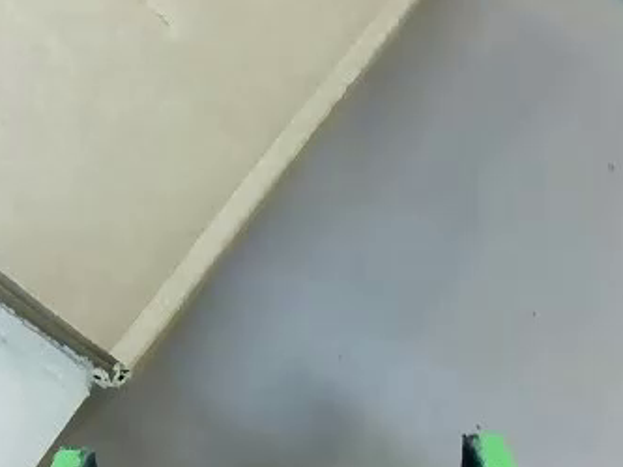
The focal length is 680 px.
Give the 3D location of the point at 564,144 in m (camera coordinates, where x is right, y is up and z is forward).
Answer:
(0.118, 0.042, 0.299)

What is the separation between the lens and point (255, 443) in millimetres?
245

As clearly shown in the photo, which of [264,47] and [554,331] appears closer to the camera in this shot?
[264,47]

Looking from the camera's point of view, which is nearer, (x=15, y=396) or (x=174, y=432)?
(x=15, y=396)

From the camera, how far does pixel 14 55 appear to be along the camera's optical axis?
0.426 feet

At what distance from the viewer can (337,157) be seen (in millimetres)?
273

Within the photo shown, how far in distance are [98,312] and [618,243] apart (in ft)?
0.812

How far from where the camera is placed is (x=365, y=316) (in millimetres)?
263

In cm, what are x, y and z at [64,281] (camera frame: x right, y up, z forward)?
(-5.2, -1.0, 13.6)

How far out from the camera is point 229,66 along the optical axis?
5.96 inches

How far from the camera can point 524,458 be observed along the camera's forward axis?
0.875ft

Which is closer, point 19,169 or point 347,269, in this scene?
point 19,169

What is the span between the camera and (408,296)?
0.881 feet

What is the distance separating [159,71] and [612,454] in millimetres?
255

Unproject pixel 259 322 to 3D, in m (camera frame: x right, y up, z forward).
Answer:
(-0.020, -0.034, 0.254)

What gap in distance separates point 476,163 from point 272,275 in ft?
0.336

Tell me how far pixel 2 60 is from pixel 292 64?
0.220ft

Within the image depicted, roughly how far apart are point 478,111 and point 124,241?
19.8cm

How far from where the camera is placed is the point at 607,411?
0.916ft

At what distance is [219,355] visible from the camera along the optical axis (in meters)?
0.248

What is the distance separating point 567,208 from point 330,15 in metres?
0.177
